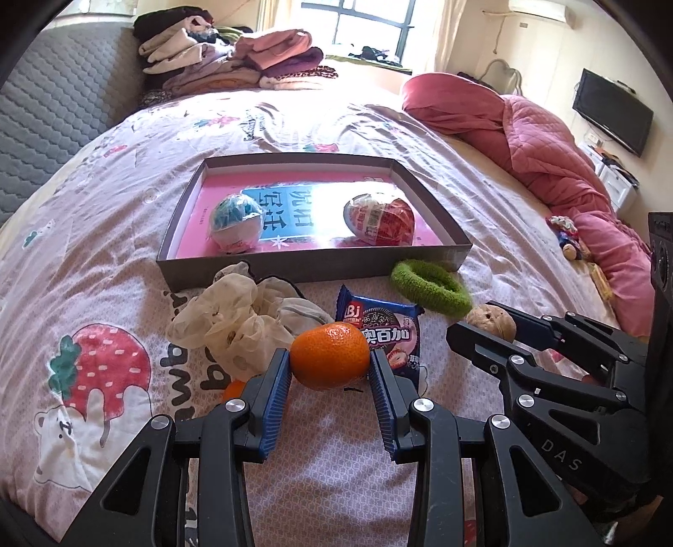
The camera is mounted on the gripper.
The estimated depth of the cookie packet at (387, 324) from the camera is 0.175 metres.
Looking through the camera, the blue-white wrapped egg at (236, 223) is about 0.185 metres away.
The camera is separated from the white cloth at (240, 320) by 0.127 metres.
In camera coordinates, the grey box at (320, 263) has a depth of 0.214 metres.
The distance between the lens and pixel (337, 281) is 0.230 metres.
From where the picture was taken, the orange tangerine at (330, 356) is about 0.105 metres away.
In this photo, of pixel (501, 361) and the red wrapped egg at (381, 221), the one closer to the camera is pixel (501, 361).
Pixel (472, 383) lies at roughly 0.182 metres from the camera.
